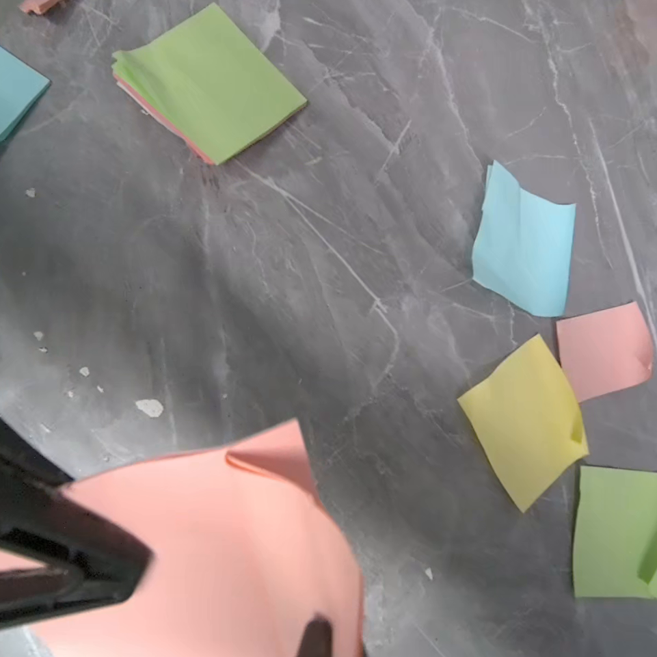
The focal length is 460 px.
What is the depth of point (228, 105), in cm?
25.8
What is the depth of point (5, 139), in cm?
23.8
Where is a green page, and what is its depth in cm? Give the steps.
Position in the image: (204, 77)
Endpoints: (162, 35), (259, 139)
Apparent size = sqrt((259 - 162)^2 + (139 - 35)^2) = 142 px
Actual size ≈ 7.6 cm
Distance from the camera = focal length * actual size / apparent size = 460 * 7.6 / 142 = 24.6 cm
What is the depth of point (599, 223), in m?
0.319
